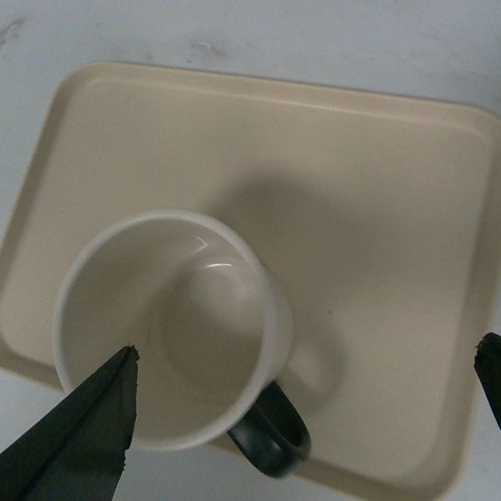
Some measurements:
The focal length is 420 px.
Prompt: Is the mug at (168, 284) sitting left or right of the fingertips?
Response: left

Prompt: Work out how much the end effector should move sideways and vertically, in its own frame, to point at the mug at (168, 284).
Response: left by 6.1 cm, then down by 7.1 cm

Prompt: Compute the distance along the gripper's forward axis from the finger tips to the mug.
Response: 13.2 cm

